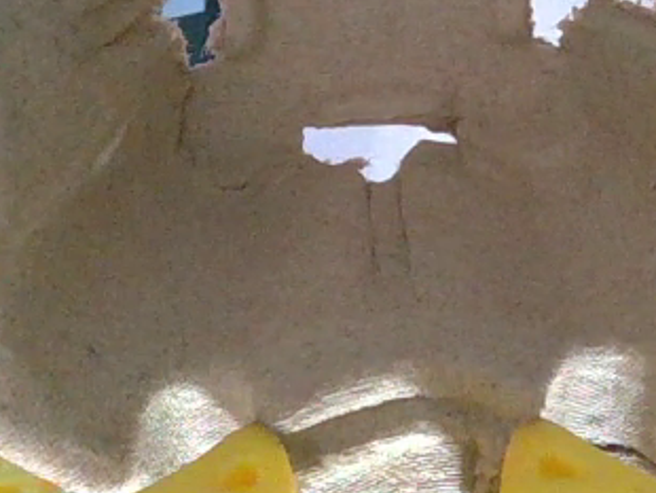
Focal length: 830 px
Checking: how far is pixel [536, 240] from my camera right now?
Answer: 101 mm
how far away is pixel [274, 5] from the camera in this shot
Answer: 101 mm
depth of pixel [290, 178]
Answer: 107 mm
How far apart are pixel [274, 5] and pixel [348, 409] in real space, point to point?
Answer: 49 mm
